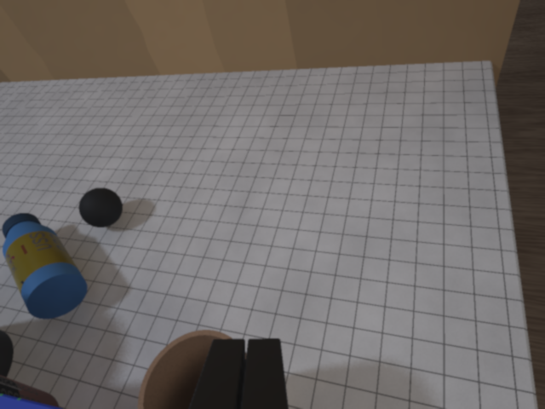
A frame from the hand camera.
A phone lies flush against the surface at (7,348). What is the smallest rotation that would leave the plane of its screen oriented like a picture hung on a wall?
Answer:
Approximately 3°.
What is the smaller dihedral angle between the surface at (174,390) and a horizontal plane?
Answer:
Approximately 86°.
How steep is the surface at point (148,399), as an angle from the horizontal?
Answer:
Approximately 89°.
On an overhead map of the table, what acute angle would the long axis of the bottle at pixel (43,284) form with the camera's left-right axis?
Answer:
Approximately 47°.
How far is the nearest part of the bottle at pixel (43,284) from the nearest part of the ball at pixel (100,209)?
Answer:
Approximately 25 millimeters.
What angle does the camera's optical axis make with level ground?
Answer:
Approximately 49°.
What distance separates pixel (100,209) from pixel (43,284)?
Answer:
Approximately 79 millimeters.
